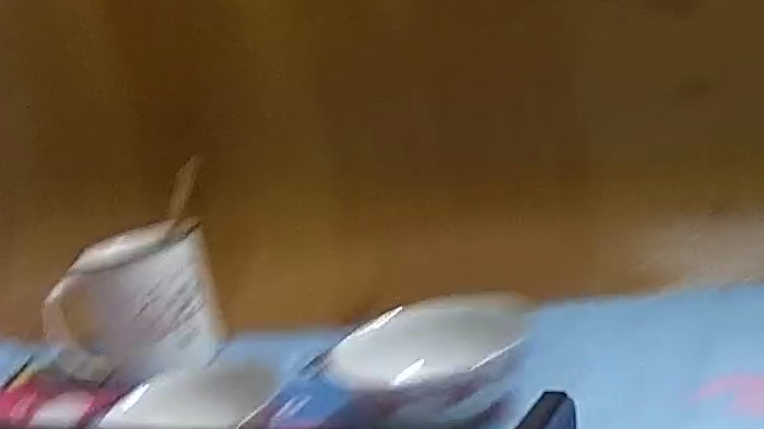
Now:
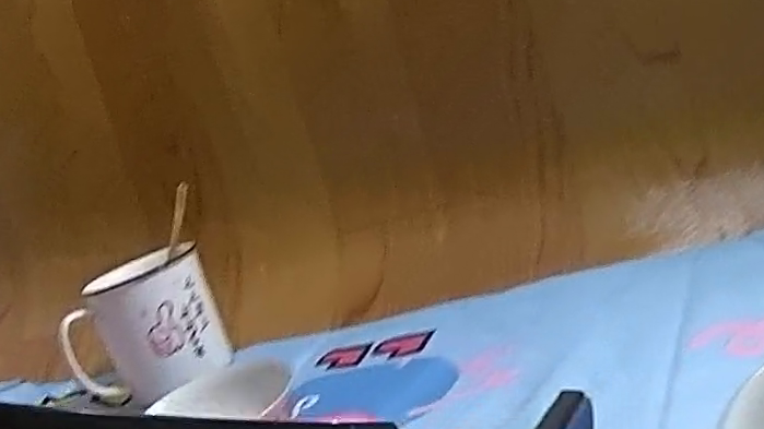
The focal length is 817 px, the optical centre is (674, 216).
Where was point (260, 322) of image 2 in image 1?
[257, 310]
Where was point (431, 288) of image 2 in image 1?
[434, 299]
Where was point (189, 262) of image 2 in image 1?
[188, 244]
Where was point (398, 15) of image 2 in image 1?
[427, 17]
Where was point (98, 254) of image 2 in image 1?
[100, 218]
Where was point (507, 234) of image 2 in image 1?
[516, 254]
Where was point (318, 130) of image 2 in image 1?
[333, 125]
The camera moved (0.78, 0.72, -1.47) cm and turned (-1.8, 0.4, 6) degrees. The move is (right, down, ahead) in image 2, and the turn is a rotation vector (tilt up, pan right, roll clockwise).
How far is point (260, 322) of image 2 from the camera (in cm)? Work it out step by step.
Same point in image 1: (257, 310)
Lens distortion: too large to triangulate
Depth by eye: about 53.4 cm
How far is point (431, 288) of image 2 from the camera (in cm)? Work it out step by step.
Same point in image 1: (434, 299)
Lens distortion: too large to triangulate
Depth by eye: about 52.8 cm
